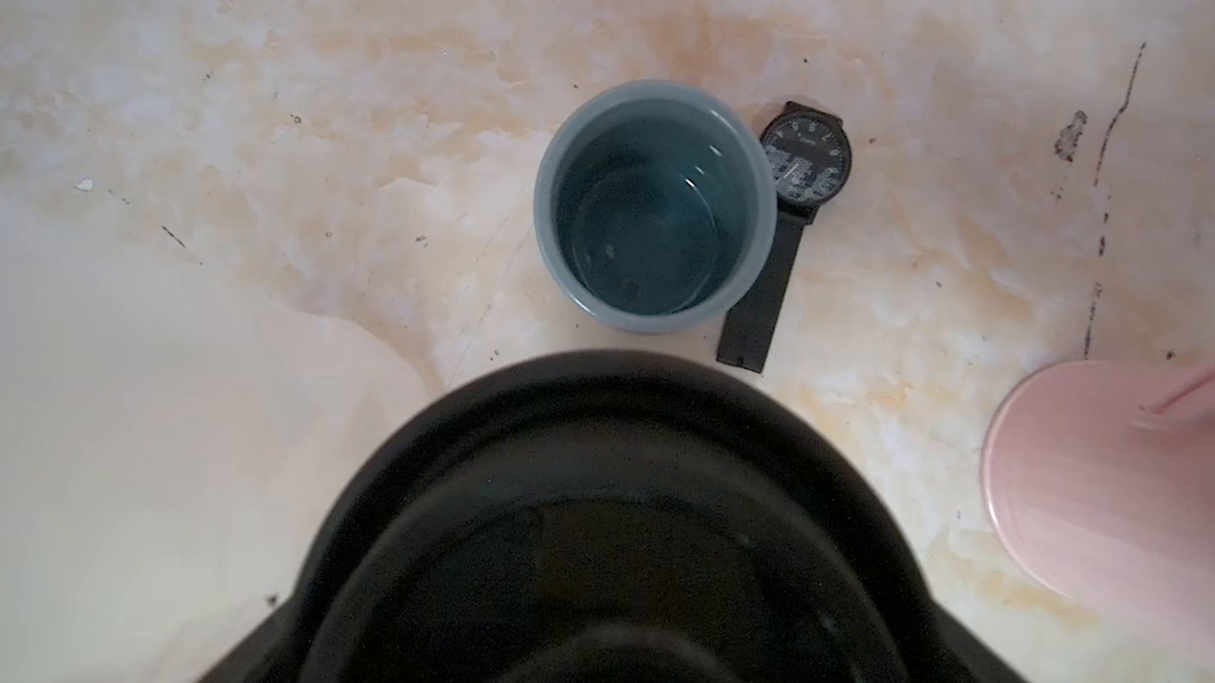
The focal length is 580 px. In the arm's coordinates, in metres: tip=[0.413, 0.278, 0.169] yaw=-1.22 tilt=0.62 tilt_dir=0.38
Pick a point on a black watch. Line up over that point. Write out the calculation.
Black watch: at (801, 175)
Going straight down, the gripper lands at: (606, 491)
Offset right in the image ≈ 0.083 m
Offset up in the image ≈ 0.125 m
Image right, in the arm's axes = (cos(yaw), sin(yaw)) = (cos(-1.22), sin(-1.22)) = (0.344, -0.939)
Image up, in the arm's axes = (-sin(yaw), cos(yaw)) = (0.939, 0.344)
Move = offset right × image right + offset up × image up = 0.083 × (0.344, -0.939) + 0.125 × (0.939, 0.344) = (0.146, -0.035) m
New position = tip + move = (0.413, 0.278) + (0.146, -0.035) = (0.559, 0.243) m
Distance to move = √(0.146² + (-0.035)²) = 0.150 m
Lined up to begin with (within 0.02 m)? 0.150 ≥ 0.02, so no
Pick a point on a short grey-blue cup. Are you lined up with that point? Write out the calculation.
Short grey-blue cup: at (653, 205)
Going straight down, the gripper lands at: (606, 491)
Offset right in the image ≈ 0.020 m
Offset up in the image ≈ 0.112 m
Image right, in the arm's axes = (cos(yaw), sin(yaw)) = (cos(-1.22), sin(-1.22)) = (0.344, -0.939)
Image up, in the arm's axes = (-sin(yaw), cos(yaw)) = (0.939, 0.344)
Move = offset right × image right + offset up × image up = 0.020 × (0.344, -0.939) + 0.112 × (0.939, 0.344) = (0.112, 0.020) m
New position = tip + move = (0.413, 0.278) + (0.112, 0.020) = (0.525, 0.298) m
Distance to move = √(0.112² + 0.020²) = 0.114 m
Lined up (within 0.02 m)? 0.114 ≥ 0.02, so no
